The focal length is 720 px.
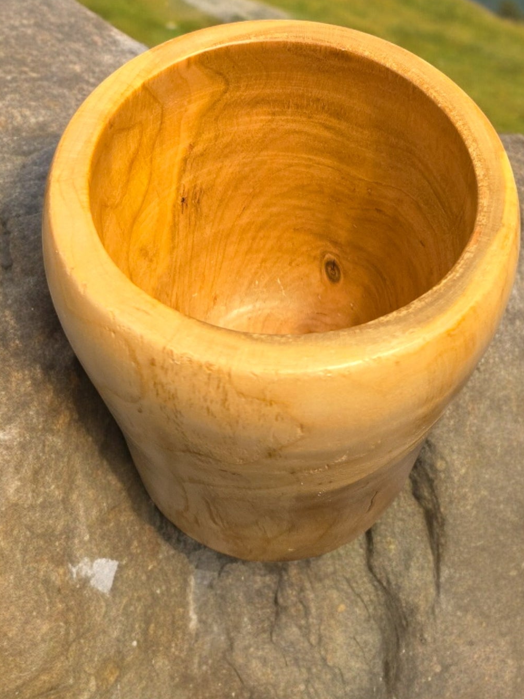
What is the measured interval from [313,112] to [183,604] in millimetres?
1227

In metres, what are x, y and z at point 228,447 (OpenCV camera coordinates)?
(-0.05, 0.14, 1.06)

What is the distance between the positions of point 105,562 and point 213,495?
1.43 ft

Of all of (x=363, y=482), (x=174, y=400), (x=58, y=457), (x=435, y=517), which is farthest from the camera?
(x=435, y=517)

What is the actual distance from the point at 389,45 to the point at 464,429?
94 cm

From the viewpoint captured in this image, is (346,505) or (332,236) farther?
(332,236)

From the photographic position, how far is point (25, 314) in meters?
1.54

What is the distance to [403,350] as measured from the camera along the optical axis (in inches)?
39.4

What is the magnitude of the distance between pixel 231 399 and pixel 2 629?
0.78 meters

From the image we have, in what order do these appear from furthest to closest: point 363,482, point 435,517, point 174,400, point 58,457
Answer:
point 435,517 → point 58,457 → point 363,482 → point 174,400

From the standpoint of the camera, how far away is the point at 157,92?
148 cm

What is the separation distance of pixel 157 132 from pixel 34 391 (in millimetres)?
613

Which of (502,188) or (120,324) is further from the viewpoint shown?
(502,188)

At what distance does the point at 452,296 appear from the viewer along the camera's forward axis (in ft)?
3.54

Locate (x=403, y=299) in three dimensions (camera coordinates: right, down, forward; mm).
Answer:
(353, -124, 1781)

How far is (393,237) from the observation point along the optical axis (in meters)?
1.82

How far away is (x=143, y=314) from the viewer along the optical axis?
1.02m

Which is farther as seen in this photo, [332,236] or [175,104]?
[332,236]

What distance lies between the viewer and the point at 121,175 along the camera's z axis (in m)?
1.46

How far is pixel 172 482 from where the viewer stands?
4.51 feet

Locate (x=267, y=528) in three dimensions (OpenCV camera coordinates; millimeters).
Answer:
(11, 339, 1405)

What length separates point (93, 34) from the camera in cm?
224

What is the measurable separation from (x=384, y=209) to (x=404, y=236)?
10 cm
